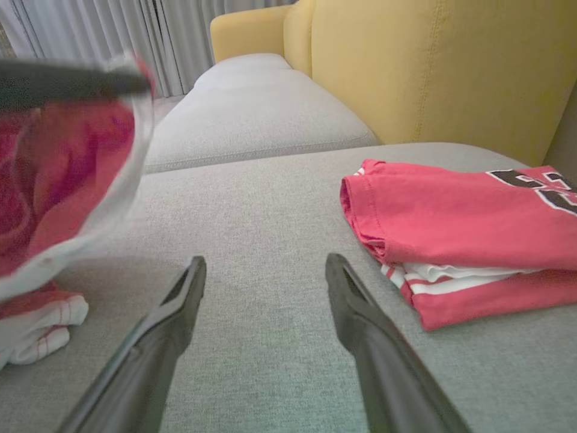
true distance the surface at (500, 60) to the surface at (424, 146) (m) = 0.211
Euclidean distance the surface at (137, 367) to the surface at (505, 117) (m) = 0.697
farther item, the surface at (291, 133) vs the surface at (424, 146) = surface at (291, 133)
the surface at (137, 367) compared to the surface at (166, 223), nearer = surface at (137, 367)
